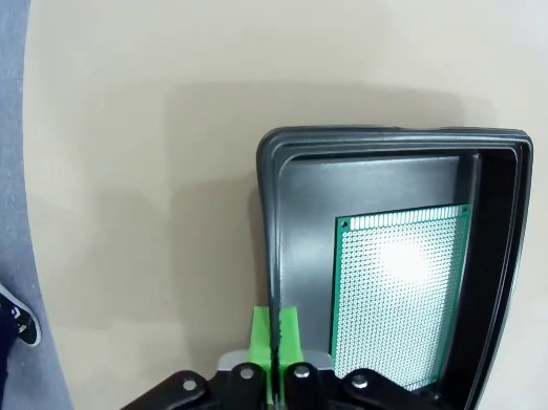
How far from the camera would you say the spot at pixel (466, 282) is?
A: 18 cm
B: 26 cm
Answer:
A
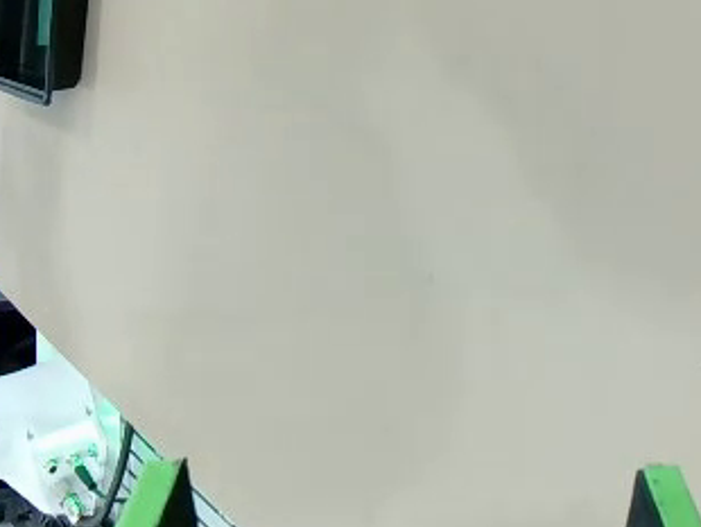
How far from the camera would you say the spot at pixel (607, 322) is?
A: 57 cm
B: 28 cm
Answer:
B
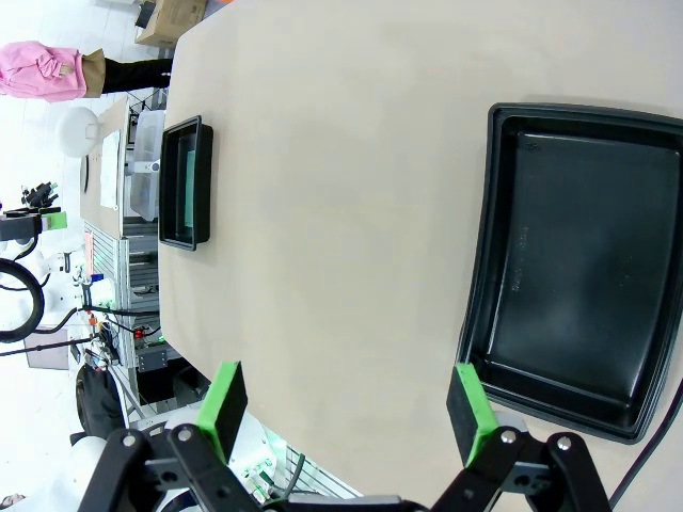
How far from the camera would you say the spot at pixel (157, 121) is?
A: 21 cm
B: 82 cm
C: 160 cm
D: 42 cm
Answer:
C
